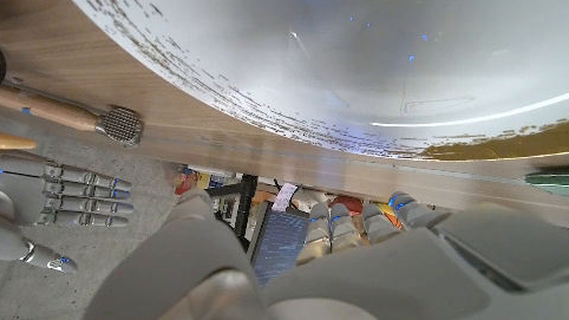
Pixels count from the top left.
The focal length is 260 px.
> how far between the point at (444, 58) and the point at (424, 184)
Measure in cm.
28.6
> Work out whether the point at (491, 36) or the point at (149, 26) is the more distant one.
point at (149, 26)
> depth from camera for the point at (250, 52)
Measure in cm.
15.4
> What's the depth to the point at (266, 82) (cm)?
18.1
> Give the depth of the point at (424, 184) relative to the camera. Measure in cm.
36.9
> Range to the point at (444, 58) (cm)?
12.3
> depth from camera for the point at (424, 40)
Measure in cm.
11.6
